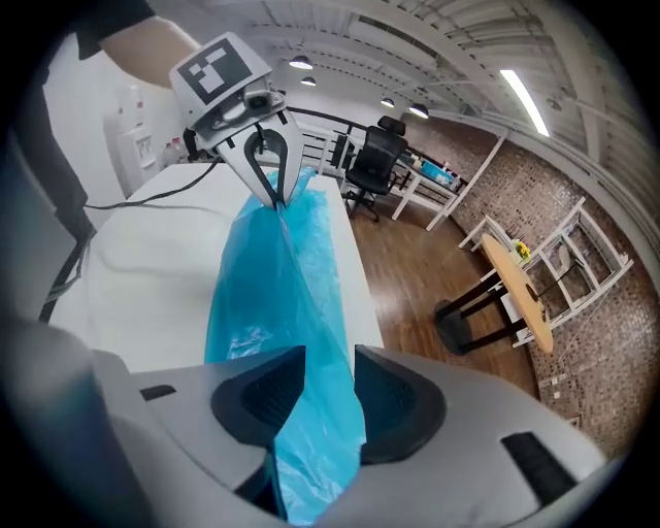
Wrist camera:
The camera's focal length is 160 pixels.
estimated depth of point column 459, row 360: 1.02 m
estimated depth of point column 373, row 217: 2.06 m
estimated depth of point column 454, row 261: 2.00 m
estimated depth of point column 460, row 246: 2.34 m
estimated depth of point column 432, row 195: 3.18 m
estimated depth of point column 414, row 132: 3.61 m
